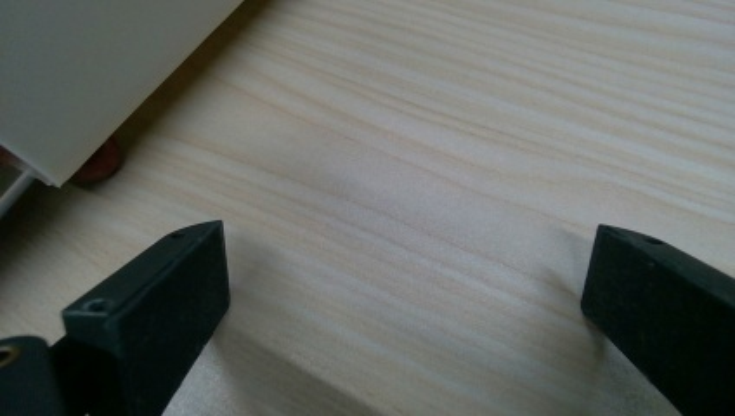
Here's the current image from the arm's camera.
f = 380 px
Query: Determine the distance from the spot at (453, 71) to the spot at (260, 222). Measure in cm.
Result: Around 8.4cm.
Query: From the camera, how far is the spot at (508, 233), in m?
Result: About 0.104m.
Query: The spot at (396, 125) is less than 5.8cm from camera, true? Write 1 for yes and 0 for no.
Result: 0
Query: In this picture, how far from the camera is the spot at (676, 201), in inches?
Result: Close to 4.3in.
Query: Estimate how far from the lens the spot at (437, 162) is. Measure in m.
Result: I'd say 0.115m.
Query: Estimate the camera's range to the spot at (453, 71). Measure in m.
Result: Approximately 0.133m.
